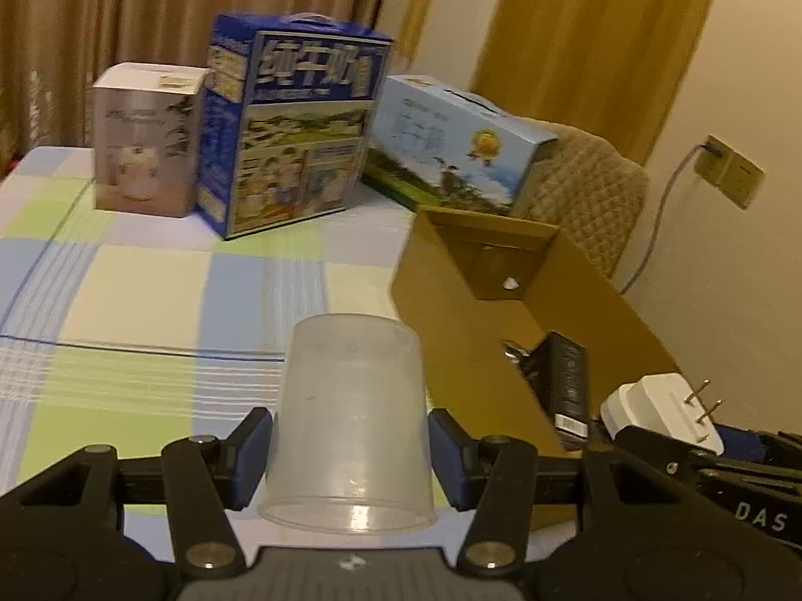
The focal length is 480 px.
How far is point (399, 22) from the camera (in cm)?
114.4
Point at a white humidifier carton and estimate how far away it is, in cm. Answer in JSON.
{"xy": [148, 144], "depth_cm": 54.5}
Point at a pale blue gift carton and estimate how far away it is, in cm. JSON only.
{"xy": [454, 144], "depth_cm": 69.9}
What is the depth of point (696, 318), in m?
0.81
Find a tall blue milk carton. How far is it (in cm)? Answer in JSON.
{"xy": [295, 128], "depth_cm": 56.7}
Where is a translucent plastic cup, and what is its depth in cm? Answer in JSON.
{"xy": [348, 428], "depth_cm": 12.6}
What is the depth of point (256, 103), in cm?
50.3
